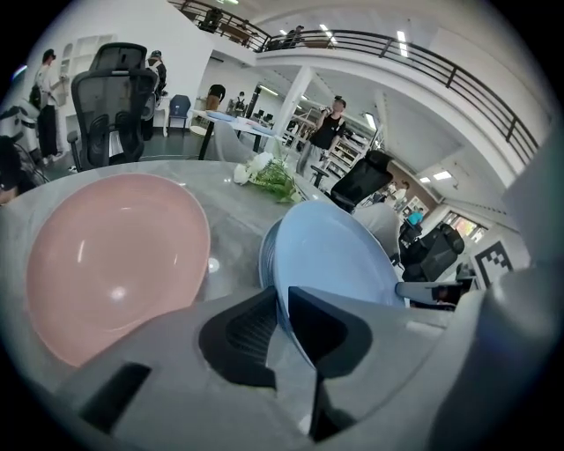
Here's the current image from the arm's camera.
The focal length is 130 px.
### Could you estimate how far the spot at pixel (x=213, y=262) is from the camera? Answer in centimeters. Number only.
16

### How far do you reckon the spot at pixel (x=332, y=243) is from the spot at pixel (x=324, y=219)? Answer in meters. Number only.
0.04

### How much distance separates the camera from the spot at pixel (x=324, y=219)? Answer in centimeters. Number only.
20

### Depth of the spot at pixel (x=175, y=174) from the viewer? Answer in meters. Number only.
0.23

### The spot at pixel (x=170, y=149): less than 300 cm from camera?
Yes

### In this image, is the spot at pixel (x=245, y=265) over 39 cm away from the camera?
No

